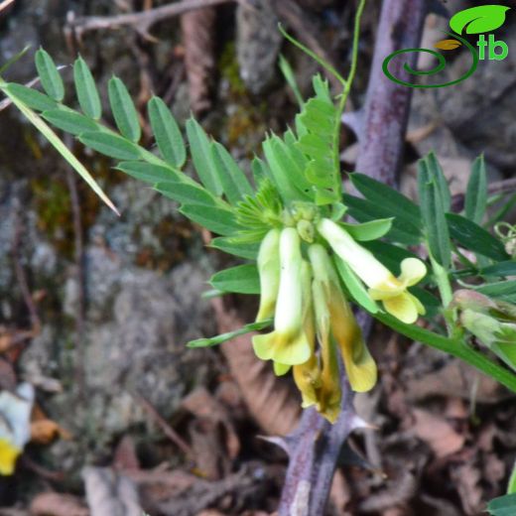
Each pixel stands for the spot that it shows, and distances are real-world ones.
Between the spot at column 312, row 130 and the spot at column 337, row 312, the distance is three centimetres.
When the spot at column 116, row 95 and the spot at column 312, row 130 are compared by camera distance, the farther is the spot at column 116, row 95.
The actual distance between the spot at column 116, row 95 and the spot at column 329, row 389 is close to seven centimetres.
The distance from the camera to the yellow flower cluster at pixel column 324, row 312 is eighteen centimetres.
